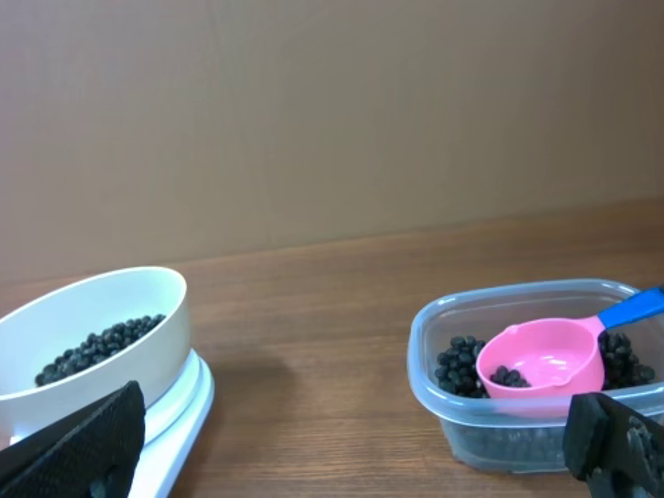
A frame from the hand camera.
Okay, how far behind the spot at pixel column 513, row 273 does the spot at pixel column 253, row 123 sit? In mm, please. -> roughly 125 millimeters
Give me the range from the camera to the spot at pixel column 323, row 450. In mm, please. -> roughly 320 millimeters
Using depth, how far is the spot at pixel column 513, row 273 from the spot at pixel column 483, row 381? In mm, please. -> roughly 235 millimeters
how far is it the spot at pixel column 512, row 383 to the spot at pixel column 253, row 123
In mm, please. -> roughly 462 millimeters
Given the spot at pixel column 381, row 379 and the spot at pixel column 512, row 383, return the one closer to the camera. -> the spot at pixel column 512, row 383
